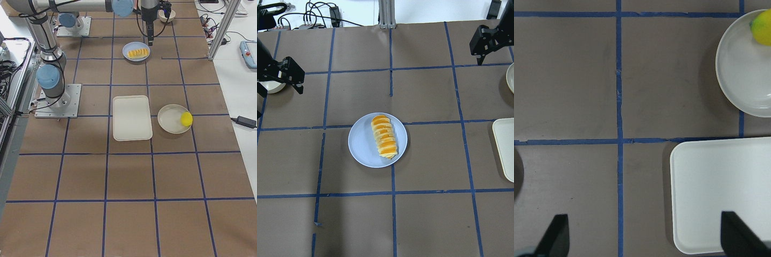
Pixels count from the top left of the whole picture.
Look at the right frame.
(1) How far away along the pointing direction is the cream rectangular tray located at 730,192 from the gripper fingertips, in m?
Solution: 0.316
(2) Does aligning the hand with the cream rectangular tray located at 730,192 involve moving right? Yes or no?
Solution: Yes.
